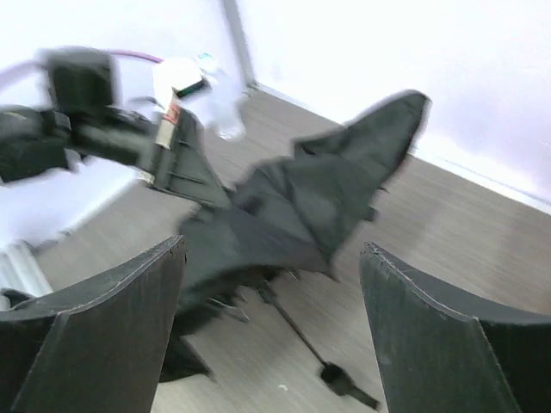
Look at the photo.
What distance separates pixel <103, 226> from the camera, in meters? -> approximately 0.753 meters
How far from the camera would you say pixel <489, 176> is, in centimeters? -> approximately 64.0 centimeters
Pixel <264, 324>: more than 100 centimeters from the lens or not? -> no
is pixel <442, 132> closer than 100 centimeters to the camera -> yes
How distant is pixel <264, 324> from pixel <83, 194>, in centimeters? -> approximately 55.6 centimeters
